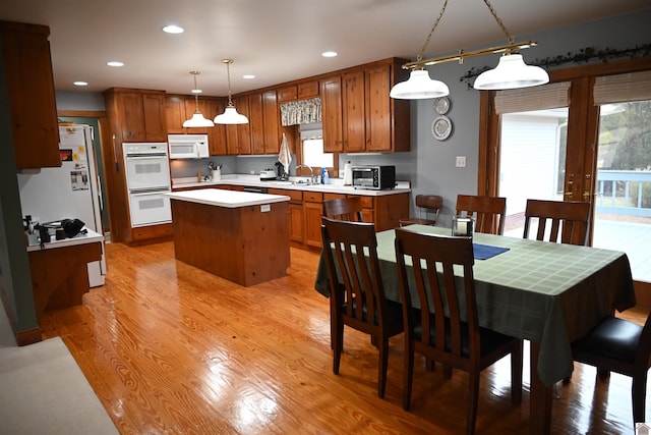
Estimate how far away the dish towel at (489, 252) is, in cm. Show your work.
Edges: (473, 246), (509, 250)
Physical size ~ 22.0 cm
Size in pixels = sqrt((509 - 473)**2 + (250 - 246)**2) = 36 px
Focal length ~ 420 px
Distance = focal length * physical size / size in pixels = 420 * 22.0 / 36 = 256.7 cm
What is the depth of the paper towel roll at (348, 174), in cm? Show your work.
Edges: (348, 161), (348, 185)
Physical size ~ 34.0 cm
Size in pixels = 185 - 161 = 24 px
Distance = focal length * physical size / size in pixels = 420 * 34.0 / 24 = 595.0 cm
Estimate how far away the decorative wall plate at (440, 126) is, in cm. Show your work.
Edges: (442, 115), (442, 141)
Physical size ~ 29.8 cm
Size in pixels = 141 - 115 = 26 px
Distance = focal length * physical size / size in pixels = 420 * 29.8 / 26 = 481.4 cm
